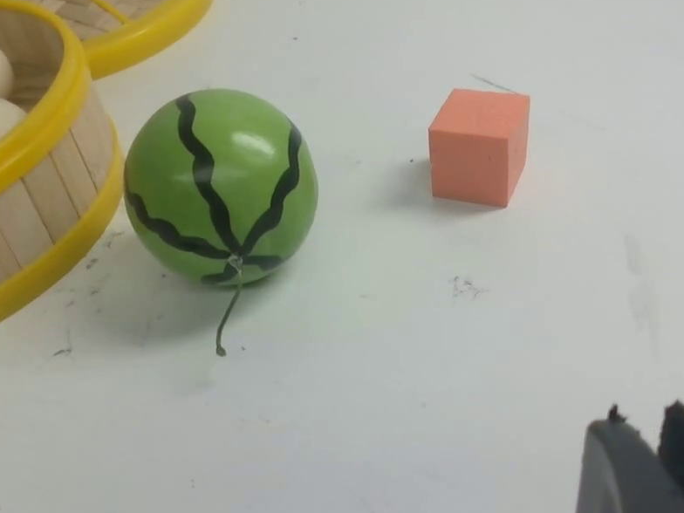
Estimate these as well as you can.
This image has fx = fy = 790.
Does the orange cube at [478, 147] sit beyond the 600mm mark from the camera?
Answer:
No
Find the depth of the surface at [92, 339]. I need it in mm. Roughly is fine. Reply in plain English.
Answer:
By my estimate, the surface at [92, 339] is 312mm from the camera.
Work out how far the orange cube at [478, 147] is from the surface at [92, 339]. I need it in mm. Roughly is fine. Reply in plain English.
Answer:
Taking depth into account, the orange cube at [478, 147] and the surface at [92, 339] are 173mm apart.
How far away does the watermelon ball at [220, 188] sit from the point where this was shot? I need it in mm. Roughly is fine. Reply in plain English.
Answer:
The distance between the lens and the watermelon ball at [220, 188] is 277mm.
Out of the surface at [320, 126] and the surface at [235, 489], which one is the farther away? Reply in plain English.
Answer:
Ranking the surface at [320, 126] and the surface at [235, 489] by depth, the farther comes out as the surface at [320, 126].
